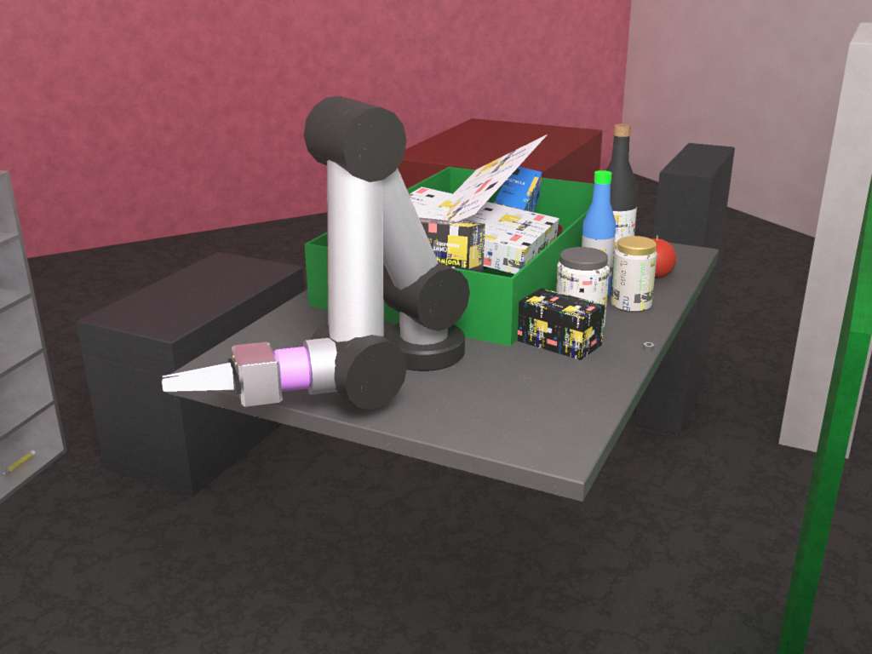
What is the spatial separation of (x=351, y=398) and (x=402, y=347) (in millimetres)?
205

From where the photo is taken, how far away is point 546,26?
5.441 m

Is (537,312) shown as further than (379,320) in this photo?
Yes

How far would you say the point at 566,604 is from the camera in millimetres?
2232

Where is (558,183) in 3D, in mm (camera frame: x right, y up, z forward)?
(270, 317, 1983)

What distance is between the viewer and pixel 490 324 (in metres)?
1.494

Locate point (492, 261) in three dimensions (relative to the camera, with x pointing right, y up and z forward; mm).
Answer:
(105, 122, 1658)

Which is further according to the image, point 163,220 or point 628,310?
point 163,220

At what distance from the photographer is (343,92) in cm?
500.0

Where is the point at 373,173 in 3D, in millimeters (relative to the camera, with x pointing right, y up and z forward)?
(-86, 210, 1227)

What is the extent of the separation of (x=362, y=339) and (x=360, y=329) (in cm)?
1.4

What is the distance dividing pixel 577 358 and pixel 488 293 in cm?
17.9

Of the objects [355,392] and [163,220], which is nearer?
[355,392]

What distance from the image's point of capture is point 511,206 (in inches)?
72.22

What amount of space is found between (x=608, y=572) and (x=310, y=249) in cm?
126.4

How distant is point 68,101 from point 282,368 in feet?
12.154

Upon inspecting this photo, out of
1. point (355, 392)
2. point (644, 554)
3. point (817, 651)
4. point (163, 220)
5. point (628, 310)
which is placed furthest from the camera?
point (163, 220)

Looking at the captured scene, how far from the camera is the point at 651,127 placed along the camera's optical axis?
5726 millimetres

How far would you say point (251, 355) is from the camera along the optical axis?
1224mm

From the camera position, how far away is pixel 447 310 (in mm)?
1393

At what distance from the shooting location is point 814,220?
473.3 centimetres

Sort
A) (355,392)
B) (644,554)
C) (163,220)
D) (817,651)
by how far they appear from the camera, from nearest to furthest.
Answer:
1. (355,392)
2. (817,651)
3. (644,554)
4. (163,220)

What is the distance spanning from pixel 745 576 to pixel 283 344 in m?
1.471
